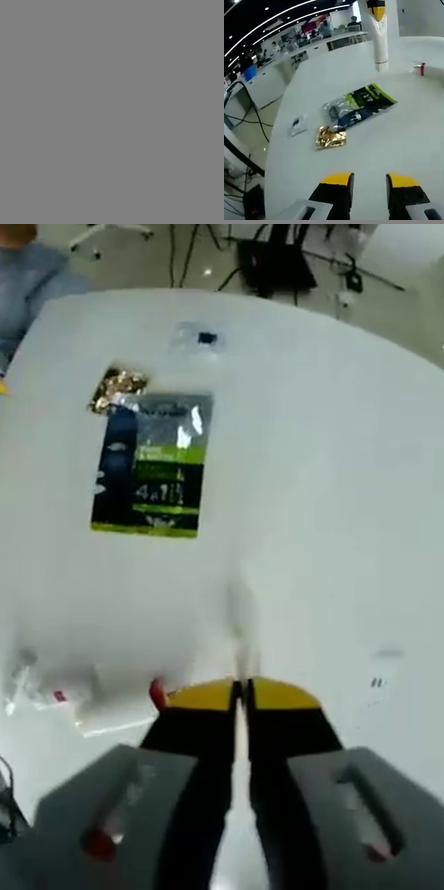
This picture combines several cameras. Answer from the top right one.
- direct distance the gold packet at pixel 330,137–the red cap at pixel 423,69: 333 millimeters
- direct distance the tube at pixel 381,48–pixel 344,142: 275 millimeters
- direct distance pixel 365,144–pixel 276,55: 5172 millimeters
